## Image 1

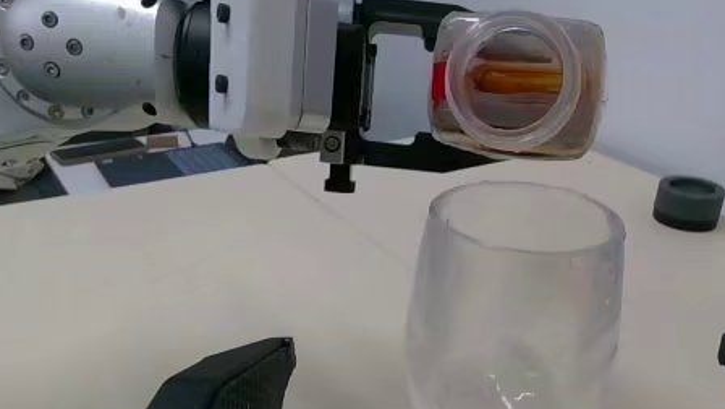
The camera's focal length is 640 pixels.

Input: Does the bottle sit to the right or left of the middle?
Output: right
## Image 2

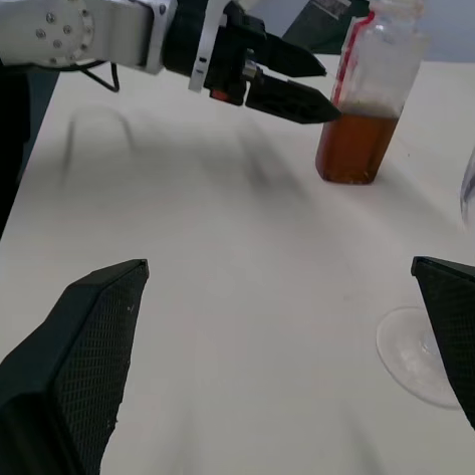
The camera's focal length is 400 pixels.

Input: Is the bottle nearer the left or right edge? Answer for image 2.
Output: right
